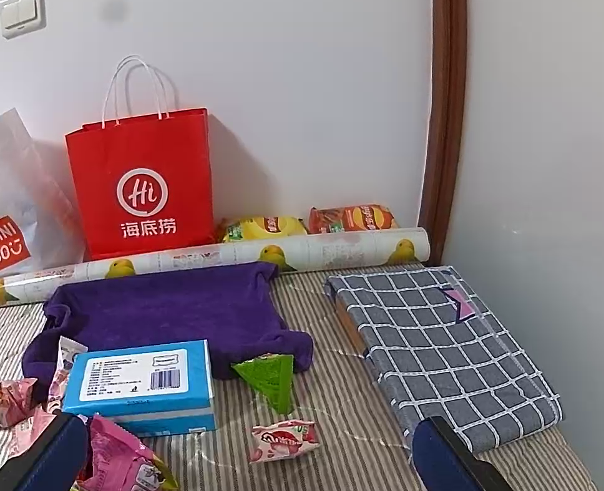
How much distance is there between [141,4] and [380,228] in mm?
612

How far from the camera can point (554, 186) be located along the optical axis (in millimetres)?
506

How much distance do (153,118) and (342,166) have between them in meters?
0.379

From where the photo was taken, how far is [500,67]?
1.884 feet

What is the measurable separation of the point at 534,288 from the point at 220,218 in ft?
1.973

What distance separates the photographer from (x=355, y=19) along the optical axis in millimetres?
640

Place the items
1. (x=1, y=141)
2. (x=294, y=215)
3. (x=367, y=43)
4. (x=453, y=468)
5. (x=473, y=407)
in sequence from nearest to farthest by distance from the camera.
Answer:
1. (x=453, y=468)
2. (x=473, y=407)
3. (x=1, y=141)
4. (x=367, y=43)
5. (x=294, y=215)

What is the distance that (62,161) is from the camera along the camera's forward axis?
61.6 centimetres

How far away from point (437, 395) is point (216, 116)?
576 millimetres

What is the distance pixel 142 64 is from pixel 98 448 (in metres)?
0.605

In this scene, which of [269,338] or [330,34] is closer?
[269,338]

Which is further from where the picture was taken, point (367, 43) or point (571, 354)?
point (367, 43)

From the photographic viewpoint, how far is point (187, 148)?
1.870ft

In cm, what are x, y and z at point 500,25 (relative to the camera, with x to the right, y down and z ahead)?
(36.3, -40.3, 54.0)

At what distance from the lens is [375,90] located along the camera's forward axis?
2.351 ft

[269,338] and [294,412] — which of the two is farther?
[269,338]

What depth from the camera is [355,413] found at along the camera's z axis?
1.296ft

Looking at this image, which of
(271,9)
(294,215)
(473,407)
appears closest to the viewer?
(473,407)

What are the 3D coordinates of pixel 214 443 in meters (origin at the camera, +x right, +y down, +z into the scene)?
(-0.085, 0.198, 0.343)

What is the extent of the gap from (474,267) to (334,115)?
0.409 meters

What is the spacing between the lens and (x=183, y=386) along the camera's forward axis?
13.35 inches

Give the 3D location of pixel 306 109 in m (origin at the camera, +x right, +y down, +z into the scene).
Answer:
(0.014, -0.260, 0.704)

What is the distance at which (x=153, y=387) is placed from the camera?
33.4cm
